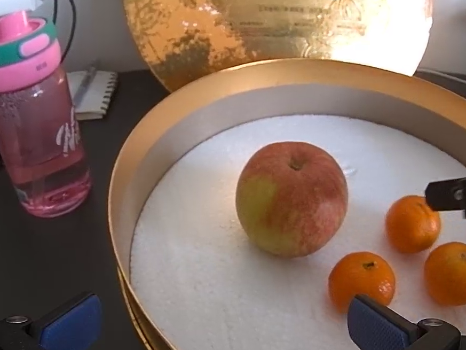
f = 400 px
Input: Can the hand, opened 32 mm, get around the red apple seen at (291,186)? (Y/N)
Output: N
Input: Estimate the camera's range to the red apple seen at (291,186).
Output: 24.7 cm
